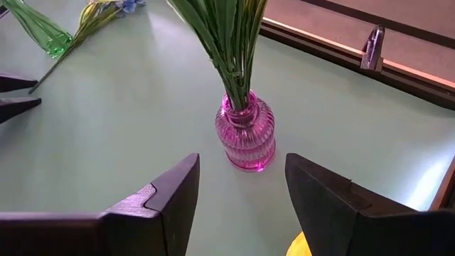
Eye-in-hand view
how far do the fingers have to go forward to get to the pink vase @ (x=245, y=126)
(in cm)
9.9
